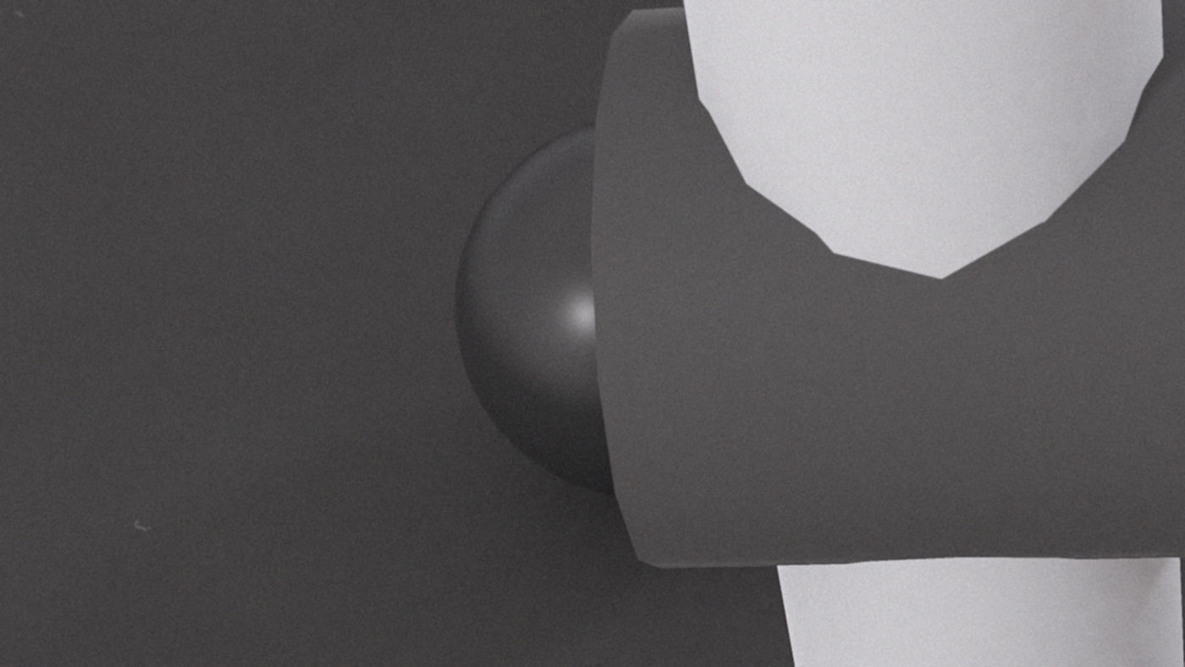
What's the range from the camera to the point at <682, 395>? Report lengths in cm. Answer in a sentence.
Its depth is about 28.7 centimeters.
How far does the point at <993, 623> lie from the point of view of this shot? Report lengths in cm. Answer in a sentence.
Its depth is about 31.3 centimeters.
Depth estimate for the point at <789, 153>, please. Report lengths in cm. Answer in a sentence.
The point at <789, 153> sits about 27.8 centimeters away.
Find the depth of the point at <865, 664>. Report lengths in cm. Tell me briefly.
32.5 centimeters.
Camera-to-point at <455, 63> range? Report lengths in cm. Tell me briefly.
Approximately 61.8 centimeters.
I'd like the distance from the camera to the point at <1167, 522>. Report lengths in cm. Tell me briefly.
Roughly 29.0 centimeters from the viewpoint.
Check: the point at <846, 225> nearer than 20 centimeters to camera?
no
